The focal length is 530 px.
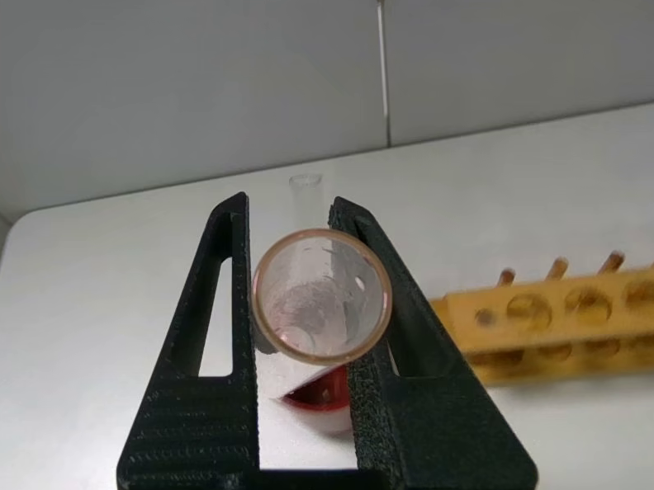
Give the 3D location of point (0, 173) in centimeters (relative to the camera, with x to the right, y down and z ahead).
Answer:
(-31.3, -6.8, 46.8)

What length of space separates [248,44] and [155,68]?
75mm

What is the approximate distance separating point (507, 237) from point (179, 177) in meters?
0.29

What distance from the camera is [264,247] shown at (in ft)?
1.51

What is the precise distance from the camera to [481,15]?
0.39 metres

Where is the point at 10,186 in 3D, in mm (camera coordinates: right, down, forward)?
(-314, -58, 486)

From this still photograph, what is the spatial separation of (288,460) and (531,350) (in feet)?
0.59

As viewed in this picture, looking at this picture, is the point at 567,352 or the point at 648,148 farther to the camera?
the point at 648,148

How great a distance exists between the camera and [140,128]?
44.0 cm

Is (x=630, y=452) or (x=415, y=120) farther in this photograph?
(x=415, y=120)

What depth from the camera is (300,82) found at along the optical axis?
0.42 metres

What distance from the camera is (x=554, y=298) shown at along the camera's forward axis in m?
0.32

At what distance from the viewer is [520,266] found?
0.42 m

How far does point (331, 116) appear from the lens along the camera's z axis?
1.488ft

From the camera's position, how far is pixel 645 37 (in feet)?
1.39

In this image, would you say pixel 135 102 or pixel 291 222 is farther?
pixel 291 222

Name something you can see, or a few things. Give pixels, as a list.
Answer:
- emptied test tube (321, 296)

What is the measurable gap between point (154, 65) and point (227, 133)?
0.303 ft
